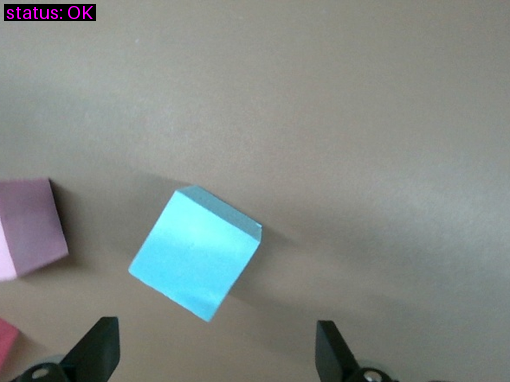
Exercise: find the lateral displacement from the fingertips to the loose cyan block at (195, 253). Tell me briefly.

Close to 16 mm to the left.

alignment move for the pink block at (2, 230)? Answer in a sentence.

I'd say 139 mm to the left and 46 mm up.

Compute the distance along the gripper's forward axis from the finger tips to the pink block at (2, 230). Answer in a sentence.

The pink block at (2, 230) is 50 mm ahead.

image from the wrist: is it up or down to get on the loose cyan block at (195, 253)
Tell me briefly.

Looks like up.

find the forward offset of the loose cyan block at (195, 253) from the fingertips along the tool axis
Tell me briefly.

Close to 41 mm.

